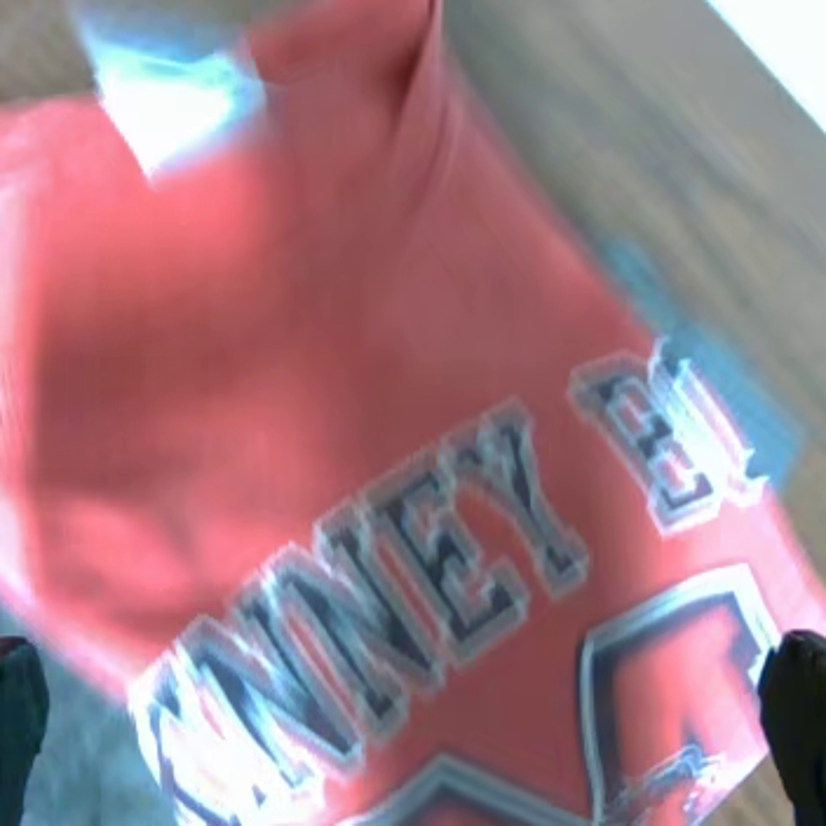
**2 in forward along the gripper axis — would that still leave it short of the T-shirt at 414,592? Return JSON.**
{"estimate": true}

